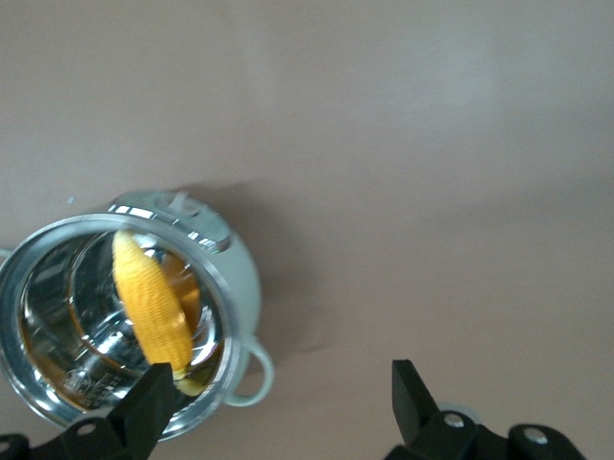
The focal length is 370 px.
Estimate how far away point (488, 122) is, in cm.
41.4
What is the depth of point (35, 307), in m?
0.36
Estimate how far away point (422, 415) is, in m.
0.11
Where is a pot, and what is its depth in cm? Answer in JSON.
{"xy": [240, 279], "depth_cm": 36.3}
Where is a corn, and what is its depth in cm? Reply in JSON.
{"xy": [148, 308], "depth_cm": 33.3}
